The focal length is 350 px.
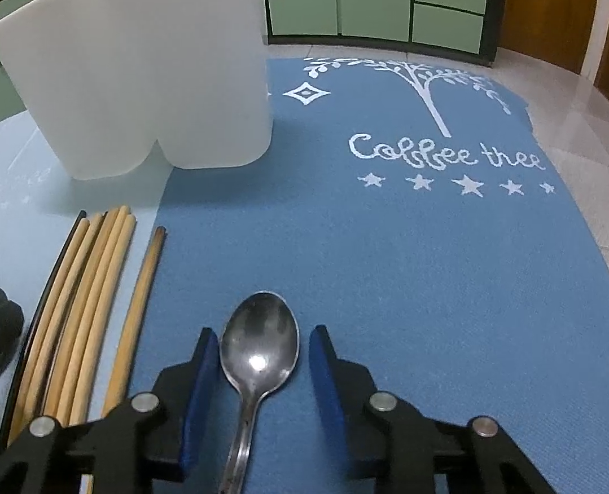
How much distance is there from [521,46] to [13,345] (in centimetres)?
265.7

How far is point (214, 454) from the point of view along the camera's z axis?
10.0cm

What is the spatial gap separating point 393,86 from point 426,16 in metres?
1.58

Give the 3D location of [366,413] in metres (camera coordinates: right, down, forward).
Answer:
(0.016, 0.039, 0.075)

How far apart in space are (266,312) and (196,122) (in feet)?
0.34

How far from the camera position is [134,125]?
0.572 feet

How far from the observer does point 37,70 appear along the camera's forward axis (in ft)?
0.39

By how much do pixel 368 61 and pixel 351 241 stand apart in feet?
0.68

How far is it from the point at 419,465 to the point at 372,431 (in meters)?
0.02

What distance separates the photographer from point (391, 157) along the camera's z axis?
18.9 centimetres

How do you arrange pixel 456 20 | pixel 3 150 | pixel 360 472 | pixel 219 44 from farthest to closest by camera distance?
pixel 456 20, pixel 3 150, pixel 219 44, pixel 360 472

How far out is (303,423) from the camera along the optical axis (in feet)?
0.35

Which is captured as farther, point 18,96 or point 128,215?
point 18,96

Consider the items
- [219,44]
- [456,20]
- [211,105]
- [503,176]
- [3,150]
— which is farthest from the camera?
[456,20]

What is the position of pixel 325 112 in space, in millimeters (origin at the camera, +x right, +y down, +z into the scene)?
(16, -90, 220)

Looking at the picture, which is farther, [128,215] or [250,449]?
[128,215]

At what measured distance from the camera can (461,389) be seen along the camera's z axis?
112 mm

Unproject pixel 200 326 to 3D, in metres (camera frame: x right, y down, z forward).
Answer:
(-0.041, 0.032, 0.130)

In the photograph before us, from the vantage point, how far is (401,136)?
202 mm

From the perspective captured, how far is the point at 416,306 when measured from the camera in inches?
5.27

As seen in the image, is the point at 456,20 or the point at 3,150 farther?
the point at 456,20

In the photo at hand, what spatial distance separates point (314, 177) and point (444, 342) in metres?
0.10

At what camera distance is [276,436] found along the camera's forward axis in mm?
105
